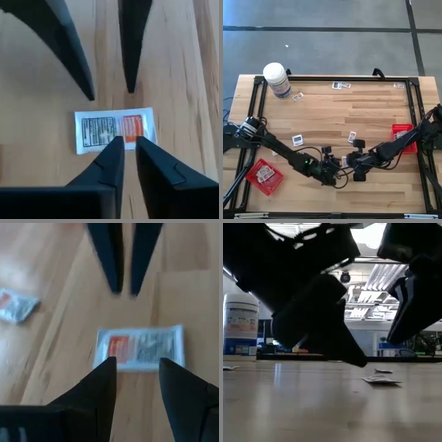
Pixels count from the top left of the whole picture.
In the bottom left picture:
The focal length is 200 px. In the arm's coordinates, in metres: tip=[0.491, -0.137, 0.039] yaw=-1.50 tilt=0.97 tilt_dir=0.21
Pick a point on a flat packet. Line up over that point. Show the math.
Flat packet: pixel (139, 347)
Going straight down, the gripper lands at: (146, 384)
Error right in the image ~ -0.002 m
Error up in the image ~ 0.027 m
Image right, in the arm's axes = (cos(yaw), sin(yaw)) = (cos(-1.50), sin(-1.50)) = (0.071, -0.997)
Image up, in the arm's axes = (-sin(yaw), cos(yaw)) = (0.997, 0.071)
Move = error right * image right + error up * image up = -0.002 * (0.071, -0.997) + 0.027 * (0.997, 0.071) = (0.027, 0.004) m
Goal = tip + move = (0.491, -0.137) + (0.027, 0.004) = (0.518, -0.133) m
Distance to move = sqrt(0.027**2 + 0.004**2) = 0.027 m
Already lined up (within 0.02 m)? 0.027 >= 0.02, so no
